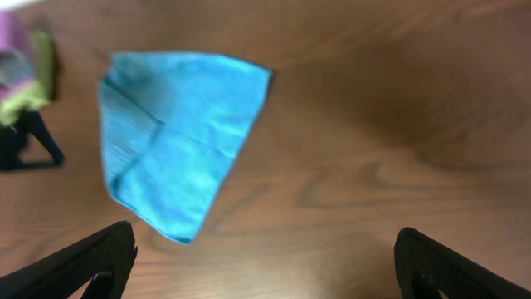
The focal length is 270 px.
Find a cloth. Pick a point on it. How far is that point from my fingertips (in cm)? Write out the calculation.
Where the fingertips would meet: pixel (262, 247), depth ≈ 9.5 cm
Cloth: pixel (181, 99), depth ≈ 45.4 cm
Ahead = object depth - fingertip depth = 45.4 - 9.5 = 35.9 cm
Right of the fingertips ≈ -13.8 cm
Down from the fingertips ≈ -11.8 cm
Straight-line distance = √(ahead² + right² + down²) = √(35.9² + (-13.8)² + (-11.8)²) = 40.2 cm
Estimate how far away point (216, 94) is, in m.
0.44
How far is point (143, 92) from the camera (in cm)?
47.2
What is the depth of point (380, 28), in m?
0.42
